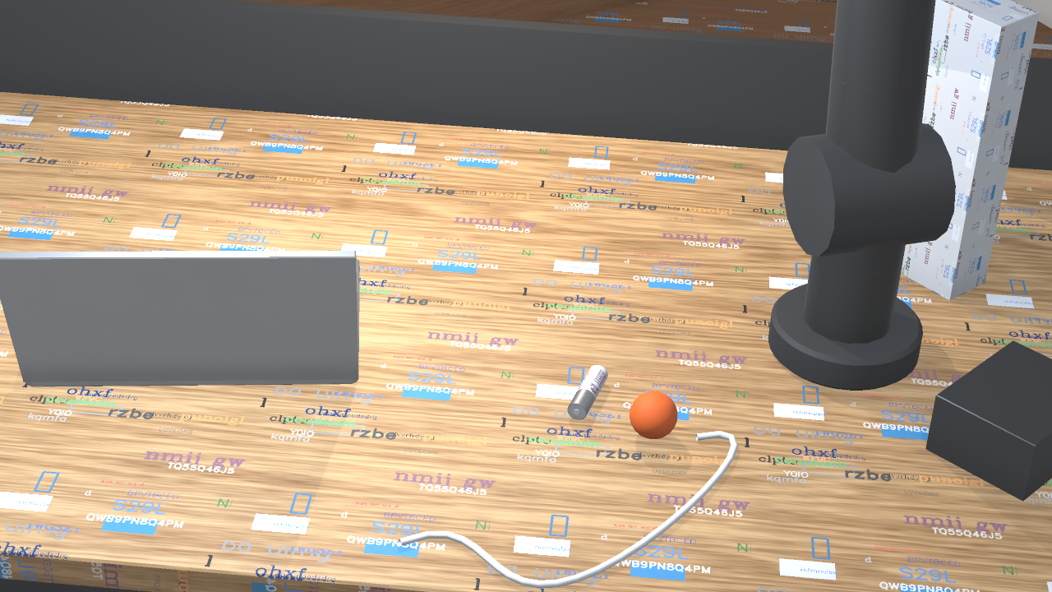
Point (791, 247) is it farther from camera than the ball @ (653, 414)?
yes
Tell me if the box @ (998, 421) is nearer to the camera than 9.2 ft.
yes
dist the box @ (998, 421) to point (245, 281), in feet?
Approximately 2.2 ft.
I need to know which of point (707, 488) and point (1017, 159) is farther from the camera.
That's point (1017, 159).
